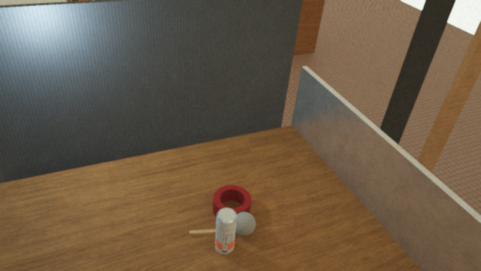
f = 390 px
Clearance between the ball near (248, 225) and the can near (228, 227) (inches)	0.7 inches
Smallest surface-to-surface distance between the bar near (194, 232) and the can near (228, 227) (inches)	0.8 inches
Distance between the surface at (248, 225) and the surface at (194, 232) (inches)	6.2 inches
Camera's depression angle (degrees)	37°
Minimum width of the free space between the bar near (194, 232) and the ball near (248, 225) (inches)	1.2 inches
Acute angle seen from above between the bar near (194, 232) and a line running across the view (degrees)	8°
